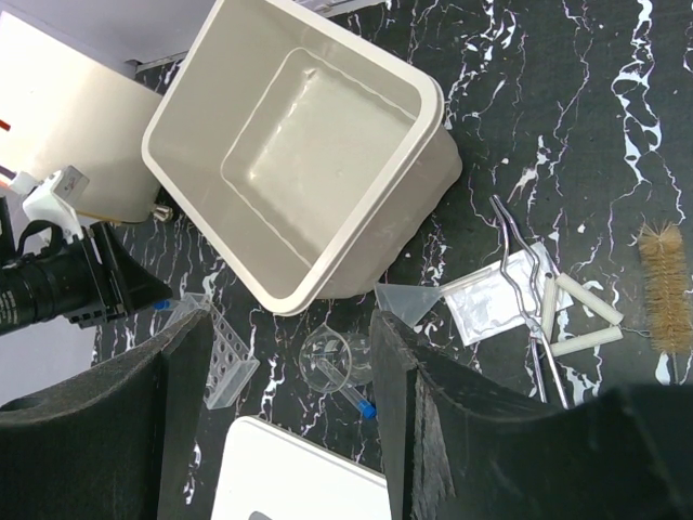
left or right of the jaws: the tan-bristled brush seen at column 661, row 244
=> right
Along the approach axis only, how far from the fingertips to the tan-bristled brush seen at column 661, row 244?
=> ~14.0 cm
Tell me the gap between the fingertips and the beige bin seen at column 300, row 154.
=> ~44.3 cm
